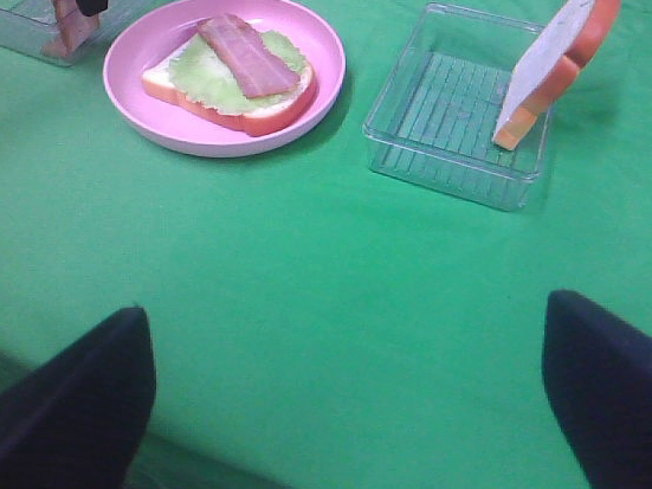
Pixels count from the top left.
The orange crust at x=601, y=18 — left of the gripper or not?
No

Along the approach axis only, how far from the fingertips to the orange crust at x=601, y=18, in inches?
12.6

